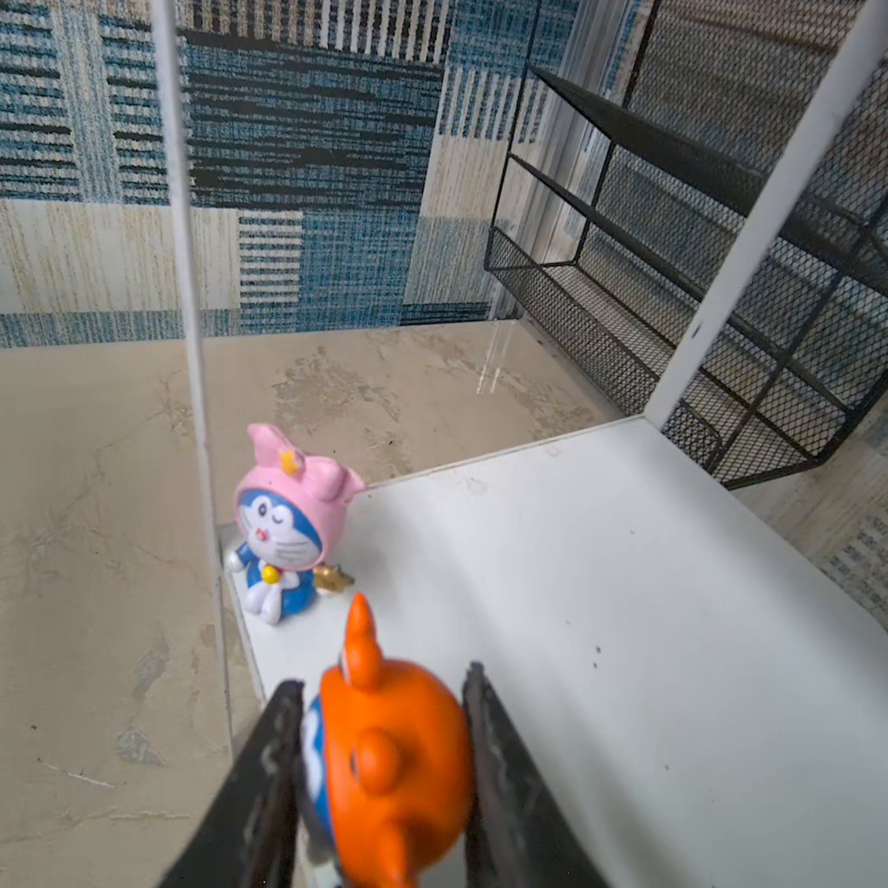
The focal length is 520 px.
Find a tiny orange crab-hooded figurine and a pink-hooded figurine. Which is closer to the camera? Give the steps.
Tiny orange crab-hooded figurine: at (387, 745), depth ≈ 6.9 cm
Pink-hooded figurine: at (295, 494), depth ≈ 12.4 cm
Comparison: 6.9 < 12.4
Closer to the camera: tiny orange crab-hooded figurine
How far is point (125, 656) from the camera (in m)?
0.294
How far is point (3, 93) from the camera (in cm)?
43.9
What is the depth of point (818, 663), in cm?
16.1
